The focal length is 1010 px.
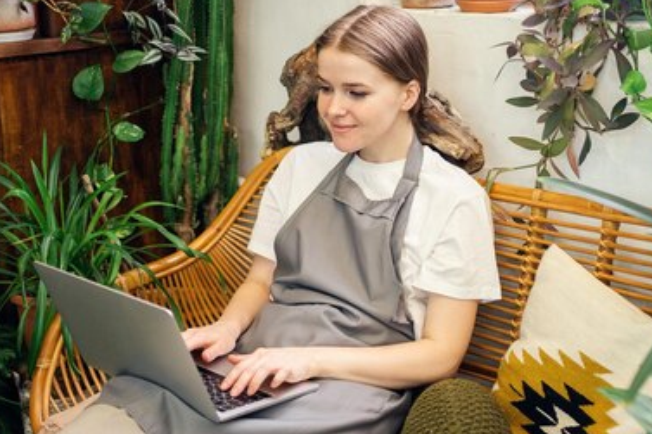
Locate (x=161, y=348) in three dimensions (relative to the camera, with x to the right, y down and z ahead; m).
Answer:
(-0.26, 0.21, 1.63)

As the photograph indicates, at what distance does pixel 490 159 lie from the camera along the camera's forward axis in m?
2.19

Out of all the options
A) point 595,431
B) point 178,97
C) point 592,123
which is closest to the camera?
point 595,431

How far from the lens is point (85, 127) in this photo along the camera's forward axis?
264cm

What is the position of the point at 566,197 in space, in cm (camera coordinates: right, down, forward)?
(46, -4, 192)

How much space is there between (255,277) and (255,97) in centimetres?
77

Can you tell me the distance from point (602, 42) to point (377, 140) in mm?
471

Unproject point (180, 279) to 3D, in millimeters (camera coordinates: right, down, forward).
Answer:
(-318, 136, 2265)

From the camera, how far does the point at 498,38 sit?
83.3 inches

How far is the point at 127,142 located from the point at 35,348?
30.3 inches

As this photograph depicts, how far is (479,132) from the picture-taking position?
2203mm

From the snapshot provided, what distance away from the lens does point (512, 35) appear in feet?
6.86

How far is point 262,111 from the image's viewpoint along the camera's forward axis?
2721 mm

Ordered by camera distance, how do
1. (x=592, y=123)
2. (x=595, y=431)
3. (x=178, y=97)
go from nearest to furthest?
(x=595, y=431) < (x=592, y=123) < (x=178, y=97)

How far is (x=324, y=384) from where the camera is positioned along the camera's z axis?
5.76 ft

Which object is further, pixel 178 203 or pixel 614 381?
pixel 178 203

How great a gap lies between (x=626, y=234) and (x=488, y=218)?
0.26 meters

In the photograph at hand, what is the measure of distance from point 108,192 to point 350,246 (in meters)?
0.71

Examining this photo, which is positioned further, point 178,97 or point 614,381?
point 178,97

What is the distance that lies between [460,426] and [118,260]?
92 cm

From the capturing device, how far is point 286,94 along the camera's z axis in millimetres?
2629

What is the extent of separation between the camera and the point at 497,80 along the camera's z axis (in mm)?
2122
